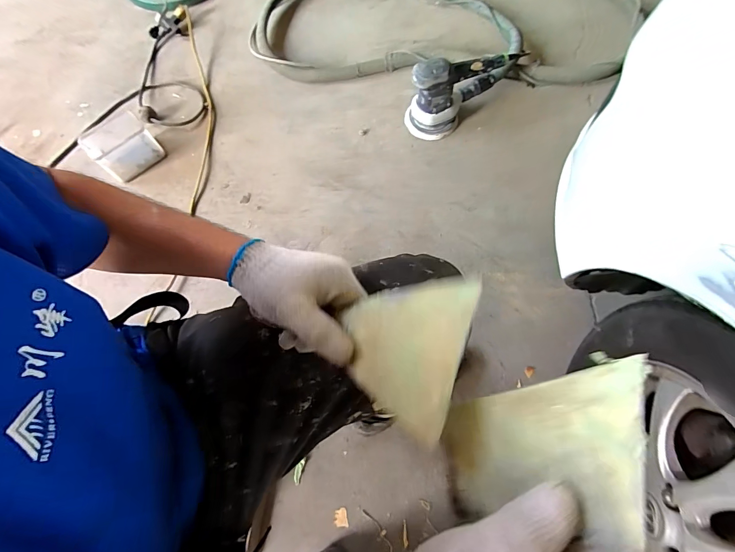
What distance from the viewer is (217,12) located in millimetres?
1224

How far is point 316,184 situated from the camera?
0.976 metres

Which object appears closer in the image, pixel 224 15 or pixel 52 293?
pixel 52 293

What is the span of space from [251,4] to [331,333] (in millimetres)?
1438

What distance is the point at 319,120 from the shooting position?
104.5 centimetres

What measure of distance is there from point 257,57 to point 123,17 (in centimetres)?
60.2

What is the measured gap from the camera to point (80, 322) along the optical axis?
0.229m

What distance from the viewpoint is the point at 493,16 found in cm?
109.7

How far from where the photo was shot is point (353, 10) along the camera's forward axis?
1.182 metres

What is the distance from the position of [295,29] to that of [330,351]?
124.1cm

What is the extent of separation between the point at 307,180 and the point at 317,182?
26mm

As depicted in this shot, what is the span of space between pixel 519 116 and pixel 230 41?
3.064ft

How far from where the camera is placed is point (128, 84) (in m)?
1.168

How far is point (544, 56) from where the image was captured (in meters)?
1.153

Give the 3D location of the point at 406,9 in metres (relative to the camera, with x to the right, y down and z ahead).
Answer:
(0.126, -0.850, 1.153)

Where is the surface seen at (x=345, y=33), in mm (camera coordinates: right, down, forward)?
(-73, -788, 1175)

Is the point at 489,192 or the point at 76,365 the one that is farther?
the point at 489,192

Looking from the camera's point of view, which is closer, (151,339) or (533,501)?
(533,501)

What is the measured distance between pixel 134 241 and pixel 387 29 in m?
1.161

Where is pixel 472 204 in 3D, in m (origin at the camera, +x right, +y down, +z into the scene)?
(0.269, -0.182, 0.926)

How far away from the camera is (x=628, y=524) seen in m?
0.151

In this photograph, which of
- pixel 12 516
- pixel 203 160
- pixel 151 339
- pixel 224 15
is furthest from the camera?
pixel 224 15

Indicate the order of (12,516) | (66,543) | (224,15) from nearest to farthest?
(12,516) → (66,543) → (224,15)
